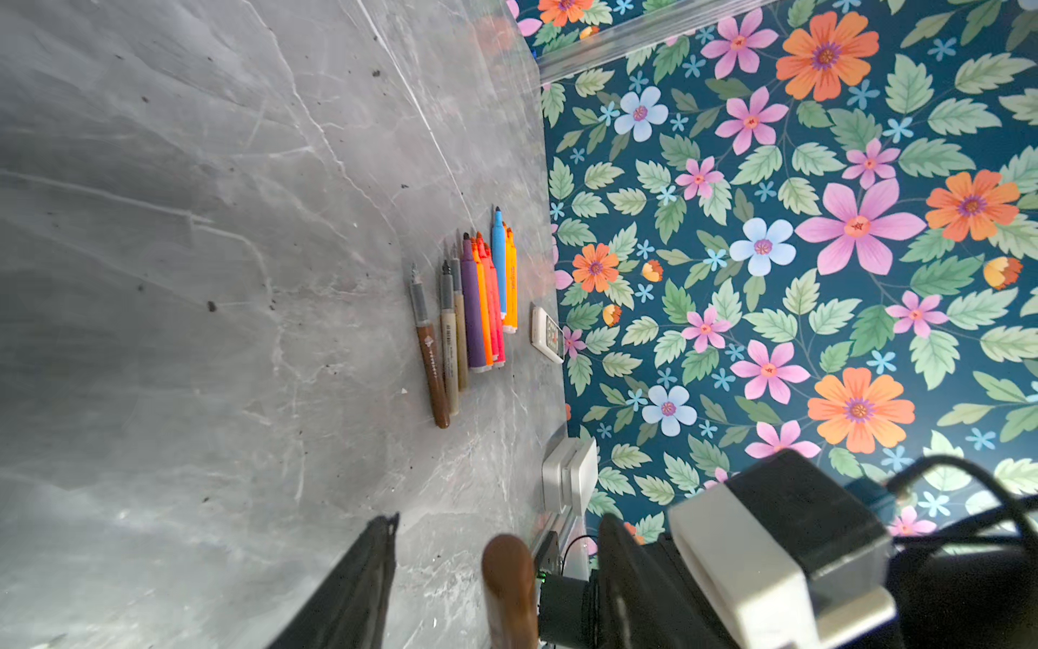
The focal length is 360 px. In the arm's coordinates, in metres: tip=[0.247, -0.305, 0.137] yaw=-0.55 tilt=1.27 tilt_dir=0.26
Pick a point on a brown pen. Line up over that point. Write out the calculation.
Brown pen: at (427, 336)
Where the gripper would land: (203, 510)
Offset right in the image: about 0.124 m
Offset up in the image: about 0.097 m
Image right, in the arm's axes = (cos(yaw), sin(yaw)) = (cos(-0.55), sin(-0.55)) = (0.853, -0.523)
Image up, in the arm's axes = (-sin(yaw), cos(yaw)) = (0.523, 0.853)
Move = offset right * image right + offset up * image up = 0.124 * (0.853, -0.523) + 0.097 * (0.523, 0.853) = (0.157, 0.018) m
New position = tip + move = (0.247, -0.305) + (0.157, 0.018) = (0.404, -0.287) m
Distance to move = sqrt(0.157^2 + 0.018^2) = 0.158 m
Lined up already (within 0.02 m)? 0.158 >= 0.02, so no
